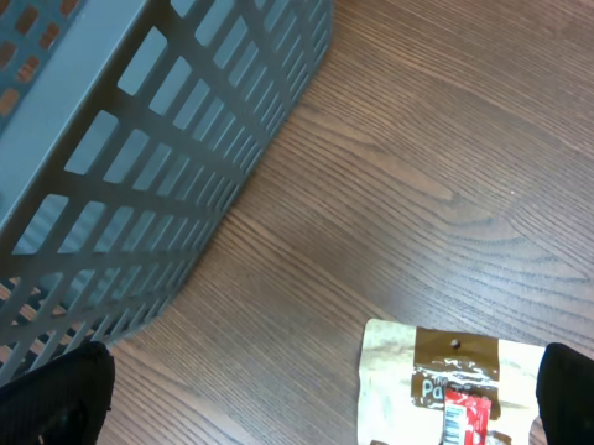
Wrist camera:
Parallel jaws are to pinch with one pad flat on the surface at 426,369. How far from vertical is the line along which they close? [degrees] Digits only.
27
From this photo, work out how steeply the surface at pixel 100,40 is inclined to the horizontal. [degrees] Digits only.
12
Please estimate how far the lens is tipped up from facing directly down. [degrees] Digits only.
12
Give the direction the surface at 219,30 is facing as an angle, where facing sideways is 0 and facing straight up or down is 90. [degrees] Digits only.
4
